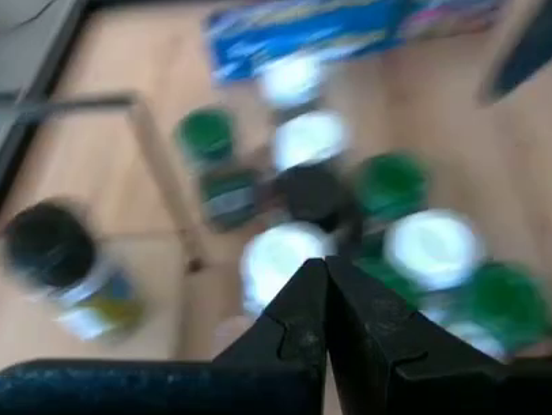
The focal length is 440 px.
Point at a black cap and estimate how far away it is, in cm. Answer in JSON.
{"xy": [50, 251], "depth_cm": 21.1}
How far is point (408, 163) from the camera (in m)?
0.280
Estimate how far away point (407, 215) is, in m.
0.266
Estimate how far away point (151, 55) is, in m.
0.547
